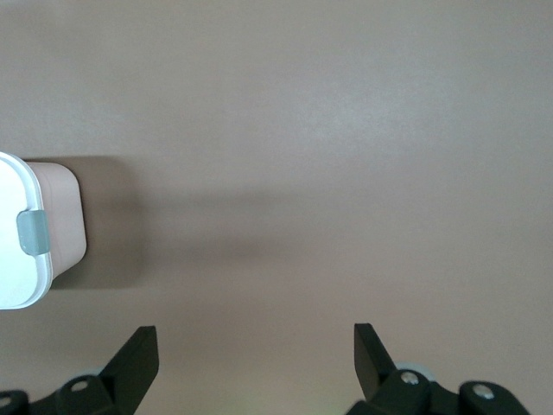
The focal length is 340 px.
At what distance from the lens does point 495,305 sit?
0.610 metres

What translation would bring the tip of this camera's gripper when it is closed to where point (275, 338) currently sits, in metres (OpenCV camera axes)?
(0.004, 0.193, 0.487)

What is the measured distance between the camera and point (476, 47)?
538mm

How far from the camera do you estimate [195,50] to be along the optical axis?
1.866 feet

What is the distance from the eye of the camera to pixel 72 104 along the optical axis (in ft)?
1.961

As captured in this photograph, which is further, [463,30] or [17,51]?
[17,51]

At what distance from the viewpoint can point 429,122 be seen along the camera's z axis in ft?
1.847

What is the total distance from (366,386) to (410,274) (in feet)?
1.728

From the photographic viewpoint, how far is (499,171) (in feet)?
1.866

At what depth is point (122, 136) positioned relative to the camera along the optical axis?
602 millimetres

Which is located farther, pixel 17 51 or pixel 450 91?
pixel 17 51

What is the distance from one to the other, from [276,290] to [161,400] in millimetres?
351

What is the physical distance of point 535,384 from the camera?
0.631 meters

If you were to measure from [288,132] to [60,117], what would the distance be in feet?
1.366

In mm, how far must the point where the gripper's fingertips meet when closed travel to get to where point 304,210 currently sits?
447

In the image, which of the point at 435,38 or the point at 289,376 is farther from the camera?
the point at 289,376

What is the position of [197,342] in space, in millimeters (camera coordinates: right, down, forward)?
(-162, 267, 664)

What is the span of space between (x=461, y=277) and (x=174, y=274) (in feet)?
1.759

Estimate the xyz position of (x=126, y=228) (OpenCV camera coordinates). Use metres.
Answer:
(-0.289, 0.038, 0.632)

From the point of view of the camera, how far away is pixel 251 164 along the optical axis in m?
0.596

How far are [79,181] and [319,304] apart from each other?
506 millimetres

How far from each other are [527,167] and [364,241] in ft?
0.991

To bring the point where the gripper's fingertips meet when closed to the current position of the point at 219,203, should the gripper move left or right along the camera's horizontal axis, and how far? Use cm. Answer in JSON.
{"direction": "left", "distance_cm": 9.6}

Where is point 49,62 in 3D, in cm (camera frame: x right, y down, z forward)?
(-40.6, -25.9, 58.8)

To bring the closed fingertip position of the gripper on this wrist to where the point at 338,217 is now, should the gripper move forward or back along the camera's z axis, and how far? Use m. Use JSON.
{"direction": "forward", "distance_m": 0.438}
